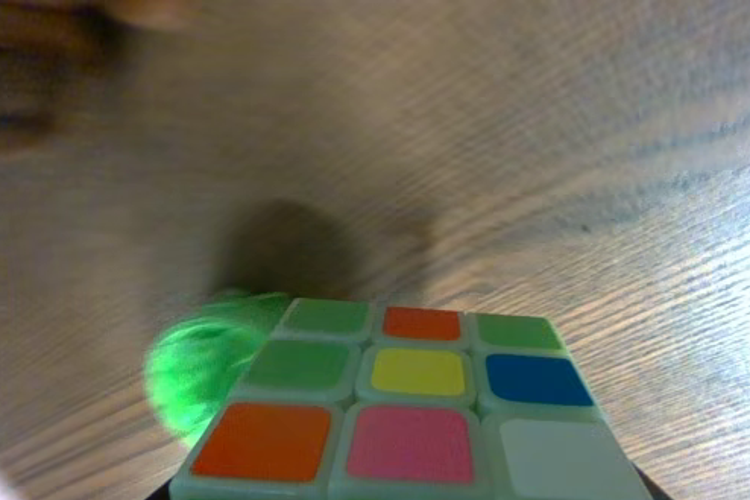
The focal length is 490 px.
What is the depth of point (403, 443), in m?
0.07
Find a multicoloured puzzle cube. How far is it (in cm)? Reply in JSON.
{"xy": [346, 456], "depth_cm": 6.2}
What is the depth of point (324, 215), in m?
0.15
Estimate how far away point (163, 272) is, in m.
0.17
